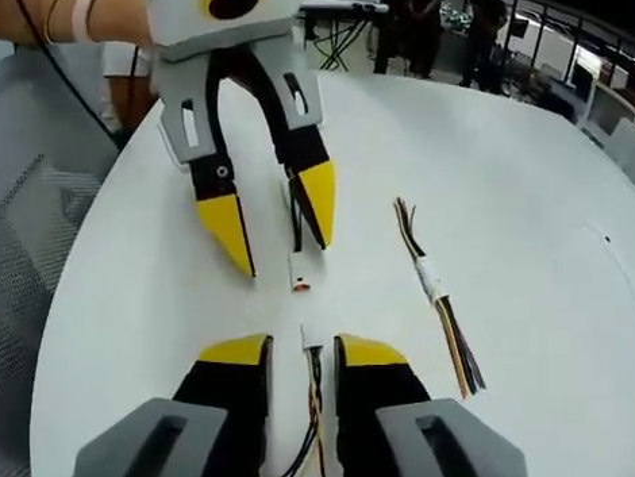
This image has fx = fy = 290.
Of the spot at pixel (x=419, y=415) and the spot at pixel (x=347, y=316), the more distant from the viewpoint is the spot at pixel (x=347, y=316).
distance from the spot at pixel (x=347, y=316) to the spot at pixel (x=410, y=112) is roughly 0.344m
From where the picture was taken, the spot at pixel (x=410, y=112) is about 0.384m away.
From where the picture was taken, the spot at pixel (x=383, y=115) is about 0.362m away.
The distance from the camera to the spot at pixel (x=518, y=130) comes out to 0.428m.
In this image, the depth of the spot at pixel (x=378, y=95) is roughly 0.425m.
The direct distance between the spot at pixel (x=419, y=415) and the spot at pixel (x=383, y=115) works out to 0.378m.
